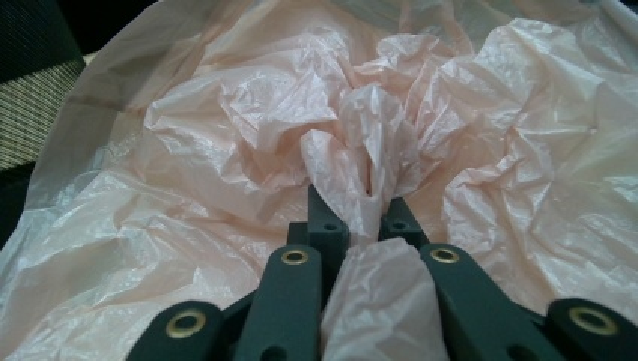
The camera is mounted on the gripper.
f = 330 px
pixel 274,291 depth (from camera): 6.5 centimeters
